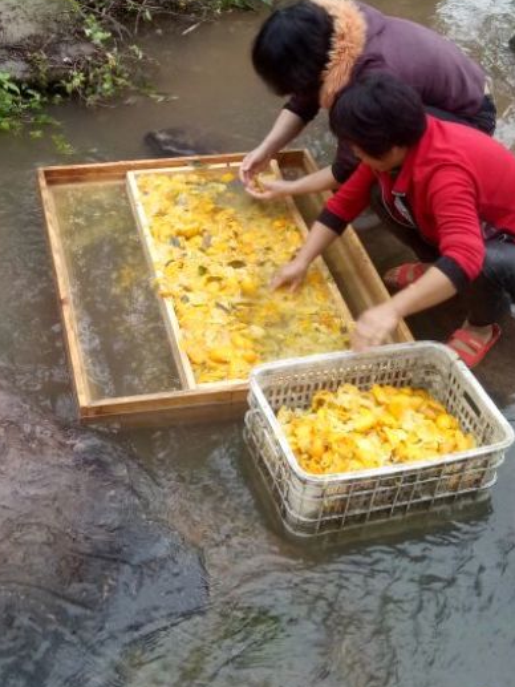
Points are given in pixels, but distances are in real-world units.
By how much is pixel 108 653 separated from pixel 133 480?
2.28 ft

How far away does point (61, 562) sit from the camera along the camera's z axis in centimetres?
330

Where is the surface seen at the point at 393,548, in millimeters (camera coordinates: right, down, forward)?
(500, 752, 3650)

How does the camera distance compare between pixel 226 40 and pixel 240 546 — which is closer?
pixel 240 546

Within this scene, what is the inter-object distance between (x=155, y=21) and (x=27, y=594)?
195 inches

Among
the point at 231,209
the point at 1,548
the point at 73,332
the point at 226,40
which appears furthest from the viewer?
the point at 226,40

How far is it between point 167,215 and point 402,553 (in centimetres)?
208

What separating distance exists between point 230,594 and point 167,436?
2.53ft

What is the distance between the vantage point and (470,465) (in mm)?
3564

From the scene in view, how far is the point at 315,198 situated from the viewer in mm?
5012

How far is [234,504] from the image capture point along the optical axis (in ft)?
12.2

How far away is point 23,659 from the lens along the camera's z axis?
309 centimetres

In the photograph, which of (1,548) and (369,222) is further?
(369,222)

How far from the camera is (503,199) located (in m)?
3.98

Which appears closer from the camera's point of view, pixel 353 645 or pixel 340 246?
pixel 353 645

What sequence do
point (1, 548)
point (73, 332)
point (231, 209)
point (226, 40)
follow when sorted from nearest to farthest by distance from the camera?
point (1, 548) < point (73, 332) < point (231, 209) < point (226, 40)

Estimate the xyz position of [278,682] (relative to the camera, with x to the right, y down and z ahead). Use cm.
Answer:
(6, 110, 321)

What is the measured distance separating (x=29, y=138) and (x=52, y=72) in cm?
57

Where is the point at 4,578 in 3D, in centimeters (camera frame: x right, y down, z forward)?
(-86, 79, 322)

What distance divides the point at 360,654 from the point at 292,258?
1.94 metres

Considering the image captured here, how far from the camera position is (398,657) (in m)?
3.35

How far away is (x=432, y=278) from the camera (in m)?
3.64

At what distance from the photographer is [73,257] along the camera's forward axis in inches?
184
